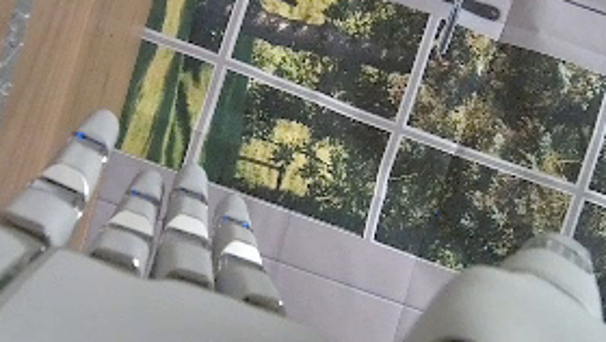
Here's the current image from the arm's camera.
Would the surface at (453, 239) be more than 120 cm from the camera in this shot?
no
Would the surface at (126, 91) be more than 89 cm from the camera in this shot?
no
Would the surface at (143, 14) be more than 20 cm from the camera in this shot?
yes
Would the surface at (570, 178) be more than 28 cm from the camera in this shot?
yes
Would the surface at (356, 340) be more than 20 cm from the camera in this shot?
yes
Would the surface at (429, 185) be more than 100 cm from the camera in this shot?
no
